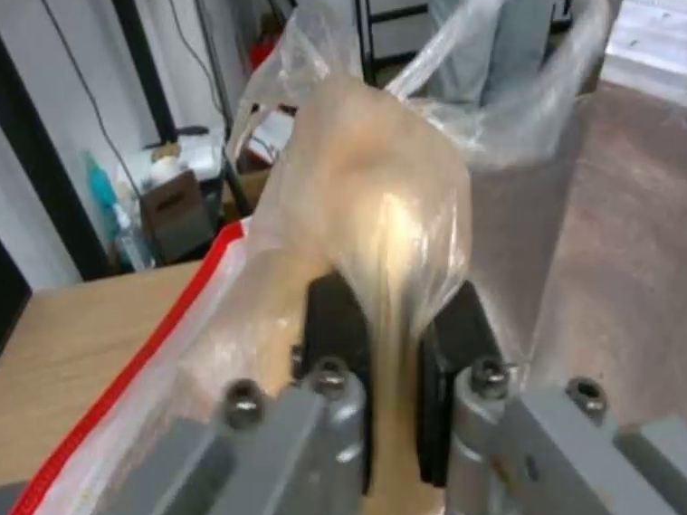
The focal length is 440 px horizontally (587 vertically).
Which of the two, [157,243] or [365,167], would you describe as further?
[157,243]

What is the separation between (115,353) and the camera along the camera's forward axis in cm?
58.9

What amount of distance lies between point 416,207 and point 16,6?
99.3 cm

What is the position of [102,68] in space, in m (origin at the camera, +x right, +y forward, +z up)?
(-0.590, 1.083, 0.347)

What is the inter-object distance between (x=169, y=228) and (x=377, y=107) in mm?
909

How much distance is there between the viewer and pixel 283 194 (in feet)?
0.44

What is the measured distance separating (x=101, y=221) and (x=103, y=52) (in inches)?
14.29

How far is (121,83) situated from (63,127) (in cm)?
29.8

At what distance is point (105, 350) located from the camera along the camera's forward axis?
593mm

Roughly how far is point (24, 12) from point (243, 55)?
147.4 centimetres

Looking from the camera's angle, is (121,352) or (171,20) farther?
(171,20)

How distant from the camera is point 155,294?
0.65 meters

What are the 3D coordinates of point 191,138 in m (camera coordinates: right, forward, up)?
(-0.413, 1.203, 0.241)

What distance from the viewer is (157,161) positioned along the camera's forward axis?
3.715ft

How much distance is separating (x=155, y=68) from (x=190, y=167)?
28.2 centimetres

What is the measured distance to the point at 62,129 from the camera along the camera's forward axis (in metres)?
0.92

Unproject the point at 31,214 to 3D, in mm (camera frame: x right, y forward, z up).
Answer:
(-586, 823, 61)

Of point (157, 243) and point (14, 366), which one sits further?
point (157, 243)

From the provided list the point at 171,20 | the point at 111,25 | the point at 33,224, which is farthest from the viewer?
the point at 171,20

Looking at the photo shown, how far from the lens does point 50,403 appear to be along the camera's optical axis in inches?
21.77

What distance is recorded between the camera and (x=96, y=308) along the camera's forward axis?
0.65 meters

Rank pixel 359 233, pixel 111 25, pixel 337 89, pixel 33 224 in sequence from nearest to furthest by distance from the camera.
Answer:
pixel 359 233
pixel 337 89
pixel 33 224
pixel 111 25

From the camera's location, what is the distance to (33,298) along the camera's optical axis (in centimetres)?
68.1
